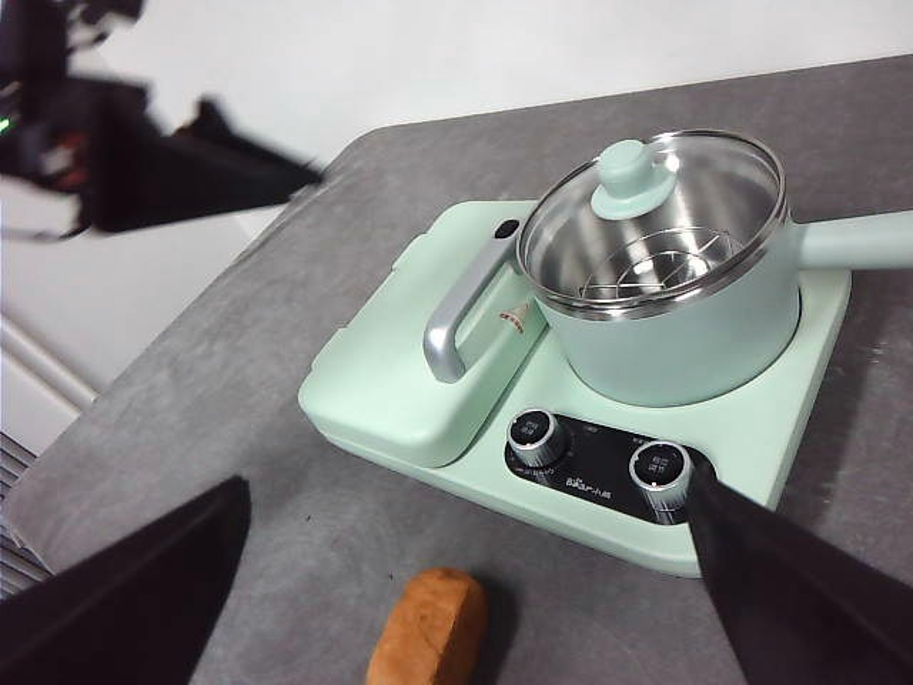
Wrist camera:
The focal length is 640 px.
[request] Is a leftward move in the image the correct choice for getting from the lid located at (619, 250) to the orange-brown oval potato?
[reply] yes
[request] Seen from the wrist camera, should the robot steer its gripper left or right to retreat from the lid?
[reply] left
